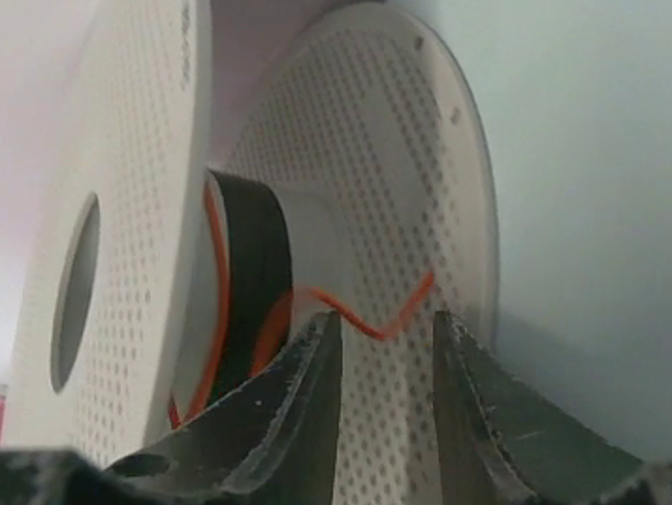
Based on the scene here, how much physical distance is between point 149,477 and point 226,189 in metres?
0.14

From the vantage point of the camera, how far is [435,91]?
0.18m

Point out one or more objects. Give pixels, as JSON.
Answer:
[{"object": "thin orange cable", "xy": [219, 283]}]

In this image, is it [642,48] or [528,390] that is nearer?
[528,390]

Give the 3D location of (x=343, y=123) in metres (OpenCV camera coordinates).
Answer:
(0.003, -0.039, 0.223)

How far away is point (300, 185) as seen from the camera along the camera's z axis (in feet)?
0.79

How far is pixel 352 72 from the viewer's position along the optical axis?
0.727 feet

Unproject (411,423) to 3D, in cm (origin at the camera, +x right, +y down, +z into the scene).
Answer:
(1.7, 3.9, 16.7)

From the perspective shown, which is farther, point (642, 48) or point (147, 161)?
point (147, 161)

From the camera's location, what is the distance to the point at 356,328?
0.20 m

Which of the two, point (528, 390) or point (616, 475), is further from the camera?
point (528, 390)

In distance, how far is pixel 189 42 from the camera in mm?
138

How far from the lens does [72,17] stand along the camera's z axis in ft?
0.80

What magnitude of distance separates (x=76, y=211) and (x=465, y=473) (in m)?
0.17

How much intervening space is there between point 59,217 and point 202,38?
13.5 cm

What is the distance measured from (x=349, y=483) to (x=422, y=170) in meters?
0.08

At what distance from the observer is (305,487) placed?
0.09 m

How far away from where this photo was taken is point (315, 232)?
0.21m
